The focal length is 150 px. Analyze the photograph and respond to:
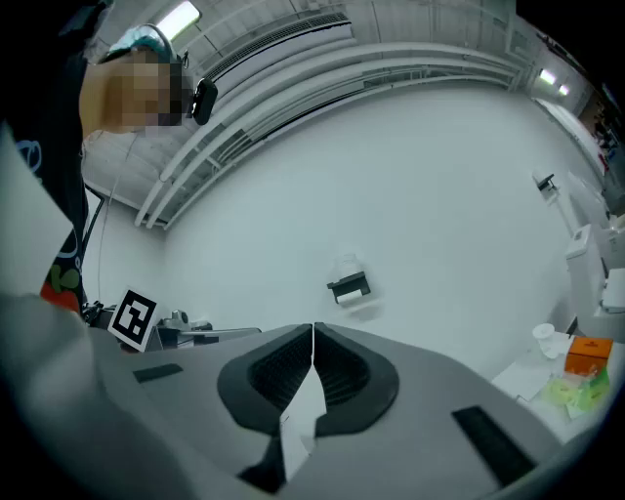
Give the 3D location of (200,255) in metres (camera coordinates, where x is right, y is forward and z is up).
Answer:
(-1.028, 1.163, -0.062)

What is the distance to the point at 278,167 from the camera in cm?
108.0

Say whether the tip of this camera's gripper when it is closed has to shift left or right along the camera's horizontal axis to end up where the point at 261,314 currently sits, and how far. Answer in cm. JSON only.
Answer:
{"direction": "left", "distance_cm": 29.5}

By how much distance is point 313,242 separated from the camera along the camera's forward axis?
2.620 ft

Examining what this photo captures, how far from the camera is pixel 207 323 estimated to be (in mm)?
906

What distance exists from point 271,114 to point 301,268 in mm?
1356

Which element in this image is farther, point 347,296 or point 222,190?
point 222,190

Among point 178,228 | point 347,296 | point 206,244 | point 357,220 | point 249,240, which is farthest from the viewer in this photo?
point 178,228

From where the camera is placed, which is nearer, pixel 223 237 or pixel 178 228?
pixel 223 237

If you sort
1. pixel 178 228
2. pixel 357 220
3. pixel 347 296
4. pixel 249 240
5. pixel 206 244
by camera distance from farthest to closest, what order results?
pixel 178 228
pixel 206 244
pixel 249 240
pixel 357 220
pixel 347 296

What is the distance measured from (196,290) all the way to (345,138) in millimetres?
1734

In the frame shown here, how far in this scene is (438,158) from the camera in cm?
65.2

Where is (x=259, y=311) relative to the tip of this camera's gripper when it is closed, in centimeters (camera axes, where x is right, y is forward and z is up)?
(-31.0, 70.1, -31.7)

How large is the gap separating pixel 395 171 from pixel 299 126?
1.041 metres

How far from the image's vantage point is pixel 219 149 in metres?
1.214

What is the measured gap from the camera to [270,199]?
3.315 ft

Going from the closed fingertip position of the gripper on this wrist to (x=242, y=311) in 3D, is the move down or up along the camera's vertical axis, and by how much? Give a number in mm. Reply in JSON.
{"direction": "down", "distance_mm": 345}

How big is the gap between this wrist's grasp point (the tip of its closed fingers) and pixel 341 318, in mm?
622

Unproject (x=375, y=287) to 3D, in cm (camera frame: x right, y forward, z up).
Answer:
(28.5, 63.1, -17.8)

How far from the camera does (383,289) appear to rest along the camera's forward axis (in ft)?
2.024

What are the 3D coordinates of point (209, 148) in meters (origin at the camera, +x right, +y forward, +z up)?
(-0.952, 1.041, 0.920)

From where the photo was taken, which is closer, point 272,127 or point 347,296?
point 347,296

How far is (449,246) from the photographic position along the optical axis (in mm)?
548

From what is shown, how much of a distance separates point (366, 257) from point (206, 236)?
4.449 feet

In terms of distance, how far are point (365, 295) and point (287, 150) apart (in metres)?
1.232

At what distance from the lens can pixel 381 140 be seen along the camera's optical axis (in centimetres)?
82.3

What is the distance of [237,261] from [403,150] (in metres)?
1.328
